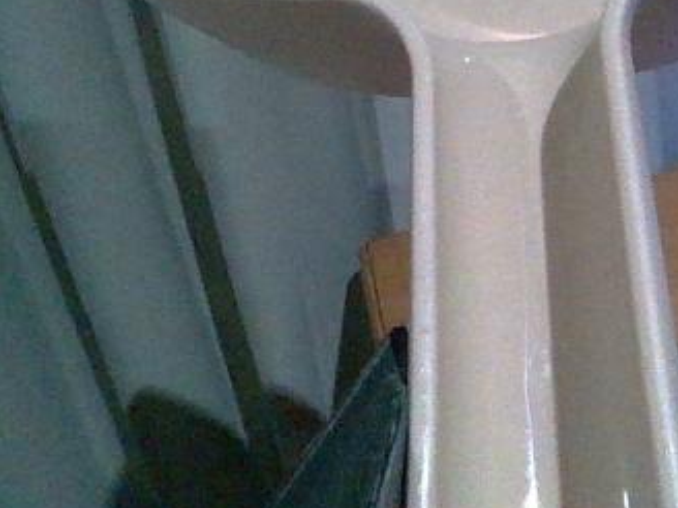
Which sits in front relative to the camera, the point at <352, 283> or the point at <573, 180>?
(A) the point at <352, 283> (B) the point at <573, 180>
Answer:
(B)
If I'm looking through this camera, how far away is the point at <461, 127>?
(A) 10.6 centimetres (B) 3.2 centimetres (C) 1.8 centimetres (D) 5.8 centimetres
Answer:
(A)
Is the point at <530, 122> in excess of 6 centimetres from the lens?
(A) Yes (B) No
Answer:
(A)
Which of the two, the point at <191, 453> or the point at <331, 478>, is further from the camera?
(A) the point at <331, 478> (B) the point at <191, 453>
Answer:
(B)
